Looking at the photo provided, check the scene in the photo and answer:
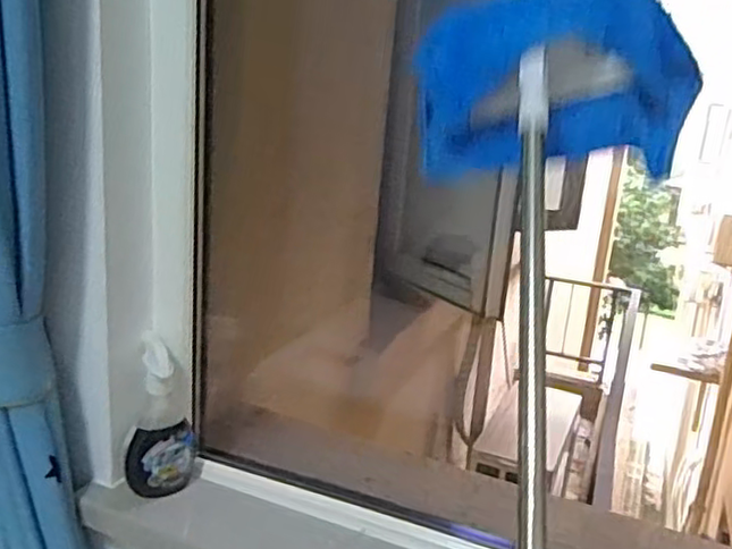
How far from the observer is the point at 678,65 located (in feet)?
1.991

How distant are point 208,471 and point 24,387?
0.852 ft

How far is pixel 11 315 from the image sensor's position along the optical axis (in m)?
0.742

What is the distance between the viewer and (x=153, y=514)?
2.813 ft

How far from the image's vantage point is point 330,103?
1310 millimetres

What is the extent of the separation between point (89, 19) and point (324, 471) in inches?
25.32

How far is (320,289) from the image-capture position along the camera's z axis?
4.810 ft

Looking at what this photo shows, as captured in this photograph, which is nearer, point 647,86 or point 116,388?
point 647,86

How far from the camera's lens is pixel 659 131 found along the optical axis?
619 millimetres

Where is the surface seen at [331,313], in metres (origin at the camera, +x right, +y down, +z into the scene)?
(-0.073, 0.083, 1.525)

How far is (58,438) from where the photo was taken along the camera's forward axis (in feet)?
2.690

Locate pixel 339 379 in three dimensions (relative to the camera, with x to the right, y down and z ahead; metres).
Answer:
(-0.061, 0.245, 1.671)

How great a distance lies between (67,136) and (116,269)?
6.32 inches

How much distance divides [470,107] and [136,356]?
1.610ft

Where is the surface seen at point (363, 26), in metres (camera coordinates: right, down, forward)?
(-0.005, -0.476, 1.378)

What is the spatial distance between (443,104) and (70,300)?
0.475 meters

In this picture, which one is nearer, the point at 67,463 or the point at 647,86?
the point at 647,86

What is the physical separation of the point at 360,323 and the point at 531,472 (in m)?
1.159

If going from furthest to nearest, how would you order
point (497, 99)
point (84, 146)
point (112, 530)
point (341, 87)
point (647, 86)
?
point (341, 87) → point (112, 530) → point (84, 146) → point (497, 99) → point (647, 86)

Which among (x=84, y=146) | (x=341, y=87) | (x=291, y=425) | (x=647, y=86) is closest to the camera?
(x=647, y=86)

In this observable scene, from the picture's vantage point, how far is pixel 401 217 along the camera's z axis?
2.003 metres

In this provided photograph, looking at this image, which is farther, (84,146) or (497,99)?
(84,146)

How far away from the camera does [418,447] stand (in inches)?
88.26
